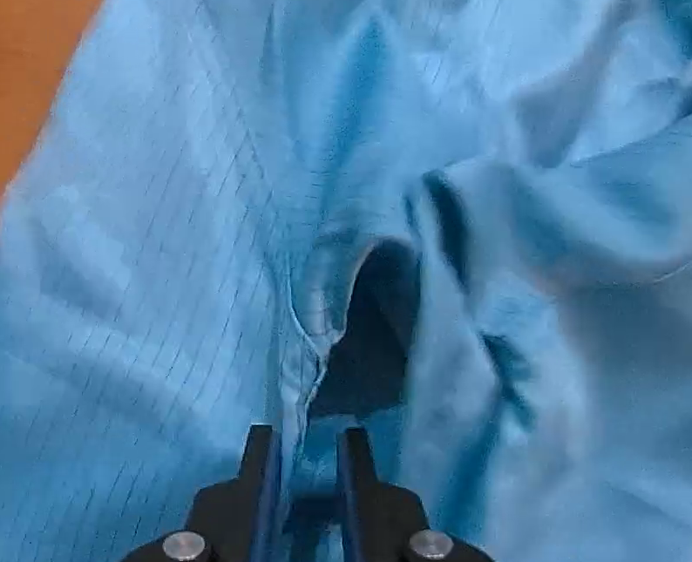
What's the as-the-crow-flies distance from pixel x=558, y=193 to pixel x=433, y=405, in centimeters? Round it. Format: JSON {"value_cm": 7}
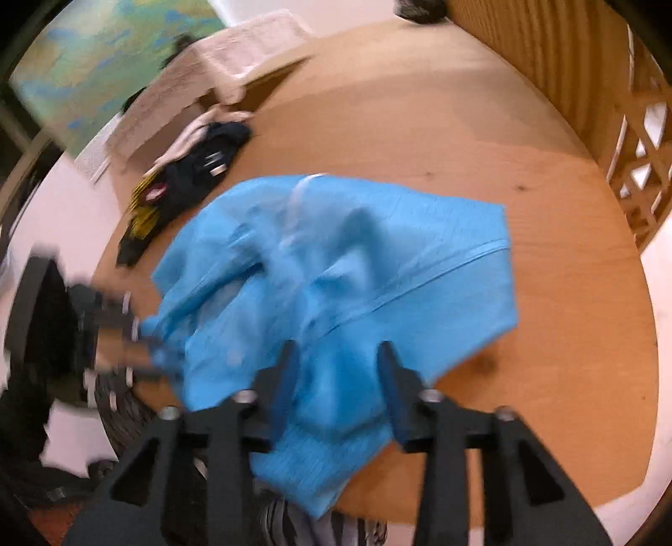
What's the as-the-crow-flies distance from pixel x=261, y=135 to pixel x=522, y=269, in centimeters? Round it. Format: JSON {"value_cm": 52}
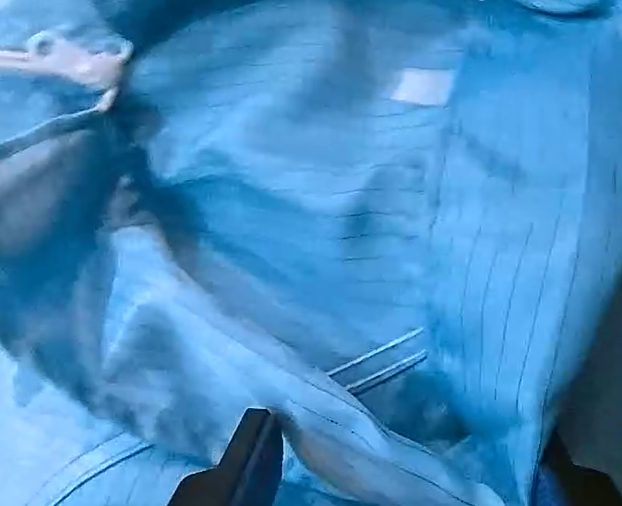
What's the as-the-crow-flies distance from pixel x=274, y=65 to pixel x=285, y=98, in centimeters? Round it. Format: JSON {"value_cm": 1}
